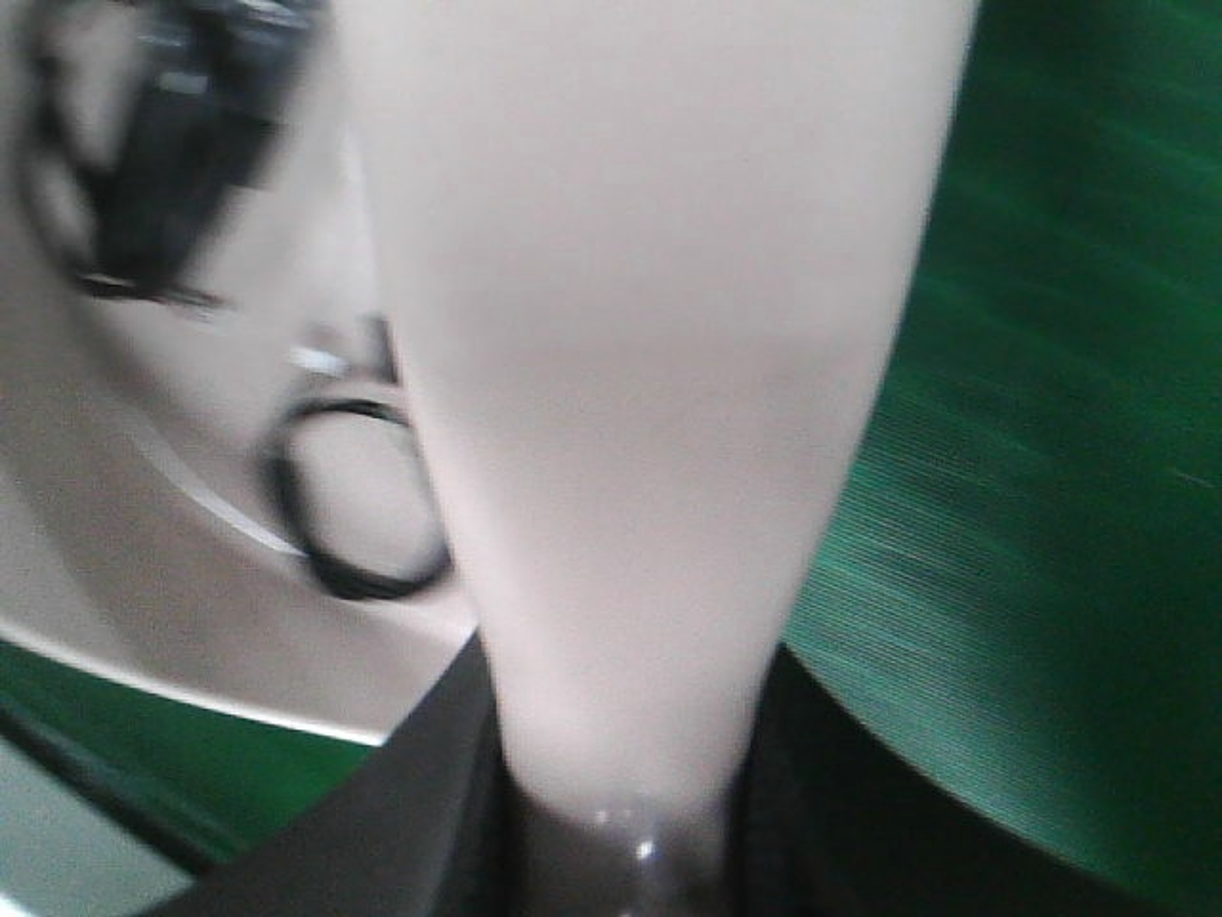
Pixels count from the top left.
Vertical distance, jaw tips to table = 0.096 m
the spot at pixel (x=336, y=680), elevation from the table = 0.035 m
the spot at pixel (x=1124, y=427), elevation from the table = 0.000 m
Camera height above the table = 0.204 m
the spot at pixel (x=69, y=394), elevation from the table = 0.026 m
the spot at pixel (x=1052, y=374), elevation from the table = 0.000 m
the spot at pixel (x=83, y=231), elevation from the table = 0.022 m
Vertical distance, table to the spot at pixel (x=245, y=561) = 0.021 m
